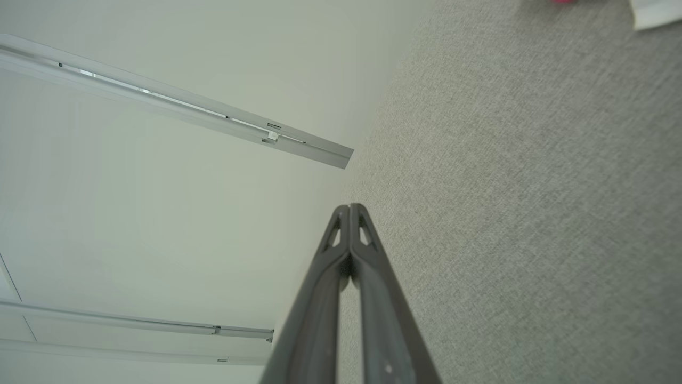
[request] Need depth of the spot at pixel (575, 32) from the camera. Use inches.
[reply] It's roughly 5.5 in from the lens.
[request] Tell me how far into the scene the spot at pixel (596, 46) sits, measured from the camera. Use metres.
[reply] It's roughly 0.128 m from the lens.
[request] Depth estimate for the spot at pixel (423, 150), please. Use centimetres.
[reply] Approximately 24.1 cm.
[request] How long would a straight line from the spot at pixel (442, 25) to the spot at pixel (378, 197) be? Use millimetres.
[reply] roughly 196 mm
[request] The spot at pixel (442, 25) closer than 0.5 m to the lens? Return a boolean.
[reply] true
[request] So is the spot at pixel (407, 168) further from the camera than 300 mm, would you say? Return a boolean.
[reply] false
